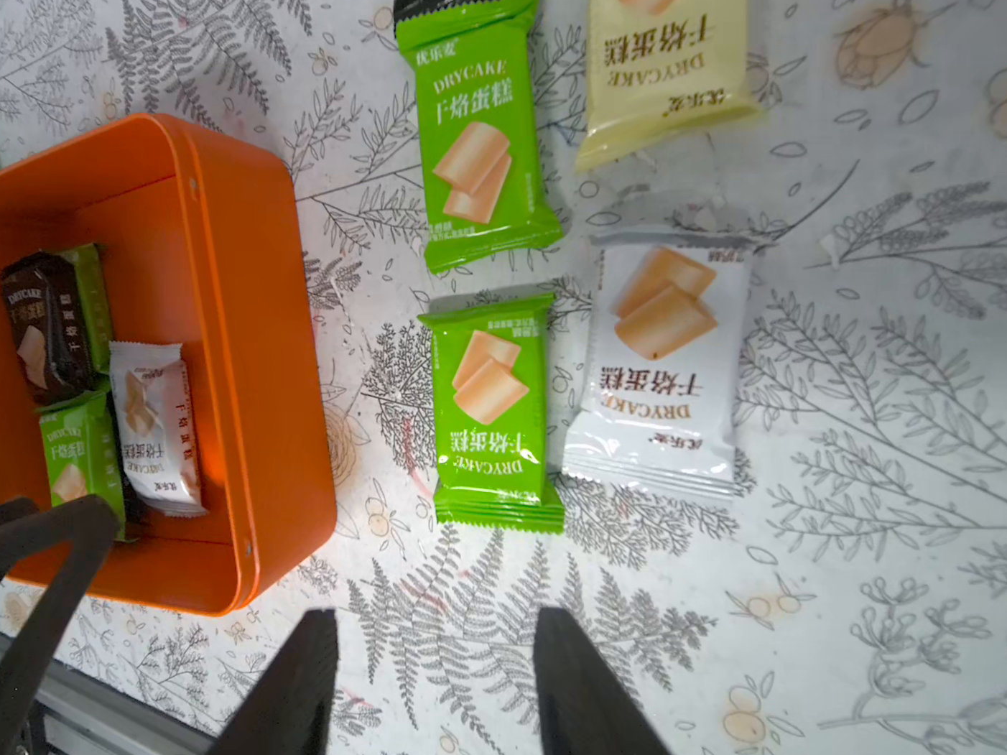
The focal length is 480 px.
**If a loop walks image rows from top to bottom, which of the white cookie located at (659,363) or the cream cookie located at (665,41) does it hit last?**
The white cookie.

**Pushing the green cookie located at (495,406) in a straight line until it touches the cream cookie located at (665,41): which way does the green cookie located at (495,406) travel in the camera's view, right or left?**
Right.

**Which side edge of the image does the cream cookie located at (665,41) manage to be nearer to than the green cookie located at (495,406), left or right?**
Right.

